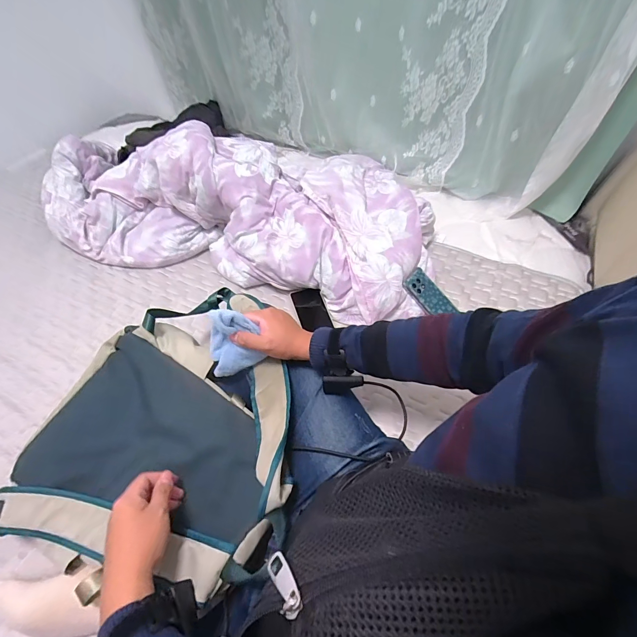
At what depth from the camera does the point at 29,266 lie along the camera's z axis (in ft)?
3.290

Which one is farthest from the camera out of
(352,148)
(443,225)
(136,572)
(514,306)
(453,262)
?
(352,148)

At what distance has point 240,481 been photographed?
51.0cm

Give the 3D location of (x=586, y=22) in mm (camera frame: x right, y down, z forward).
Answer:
(602, -663, 756)

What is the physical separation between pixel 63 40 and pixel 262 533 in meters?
2.093

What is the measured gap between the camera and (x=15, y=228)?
1121 mm

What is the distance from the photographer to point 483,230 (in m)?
1.049

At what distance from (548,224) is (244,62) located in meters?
1.168

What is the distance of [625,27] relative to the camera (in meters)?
0.731

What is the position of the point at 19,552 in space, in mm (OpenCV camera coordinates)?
(-506, 397, 570)

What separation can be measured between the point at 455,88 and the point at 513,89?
6.15 inches

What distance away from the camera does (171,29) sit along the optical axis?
4.208ft

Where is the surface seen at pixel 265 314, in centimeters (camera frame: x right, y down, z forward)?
(-8.9, -0.7, 57.4)

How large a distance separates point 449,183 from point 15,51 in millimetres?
1950

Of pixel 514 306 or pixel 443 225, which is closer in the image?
pixel 514 306

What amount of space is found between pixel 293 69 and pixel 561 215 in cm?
100.8

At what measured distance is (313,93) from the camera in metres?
1.115

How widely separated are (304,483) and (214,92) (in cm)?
151.9

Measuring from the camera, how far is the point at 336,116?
1.154 meters

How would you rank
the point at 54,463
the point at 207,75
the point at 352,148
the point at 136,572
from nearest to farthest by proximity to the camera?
the point at 136,572 → the point at 54,463 → the point at 352,148 → the point at 207,75

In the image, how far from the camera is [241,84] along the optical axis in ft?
4.191

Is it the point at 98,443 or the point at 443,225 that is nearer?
the point at 98,443

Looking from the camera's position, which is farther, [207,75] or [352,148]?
[207,75]
